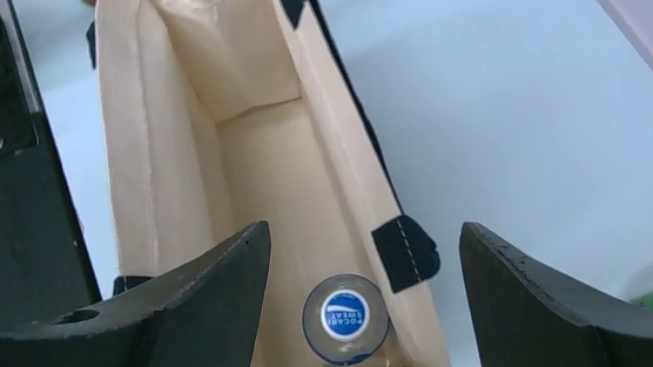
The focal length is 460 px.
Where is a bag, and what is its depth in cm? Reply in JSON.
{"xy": [236, 126], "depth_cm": 52.9}
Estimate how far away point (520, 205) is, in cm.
51.7
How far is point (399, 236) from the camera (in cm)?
24.9
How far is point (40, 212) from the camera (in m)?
0.49
